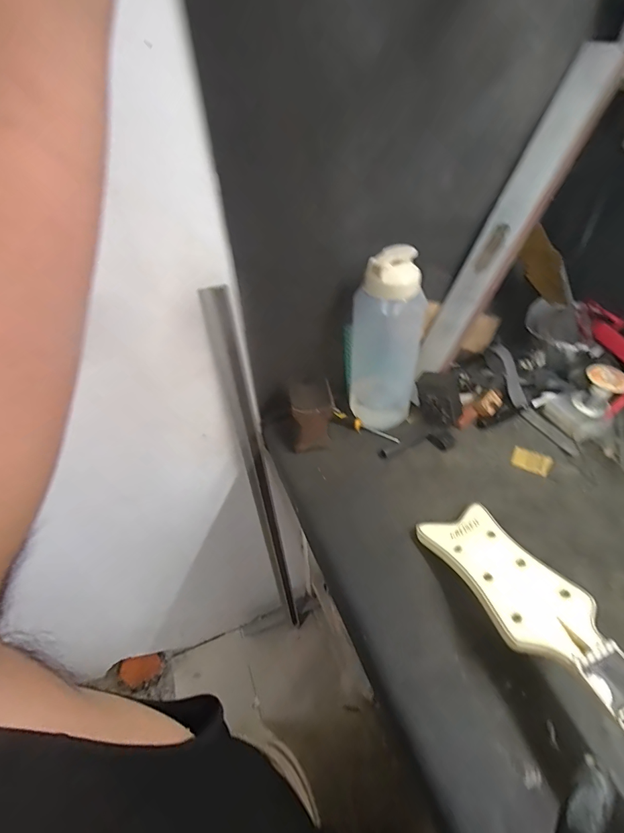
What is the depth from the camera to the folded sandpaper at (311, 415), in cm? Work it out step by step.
Edge pixels: (309, 381), (315, 450)
Real span parallel to the image plane ~ 10.4 cm
Apparent span = sqrt((315 - 309)**2 + (450 - 381)**2) = 69 px
Focal length ~ 390 px
Distance from the camera = focal length * real span / apparent span = 390 * 10.4 / 69 = 58.8 cm
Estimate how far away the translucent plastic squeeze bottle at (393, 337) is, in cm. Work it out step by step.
Edge pixels: (397, 243), (373, 430)
Real span parallel to the image plane ~ 27.2 cm
Apparent span = sqrt((397 - 373)**2 + (430 - 243)**2) = 189 px
Distance from the camera = focal length * real span / apparent span = 390 * 27.2 / 189 = 56.1 cm
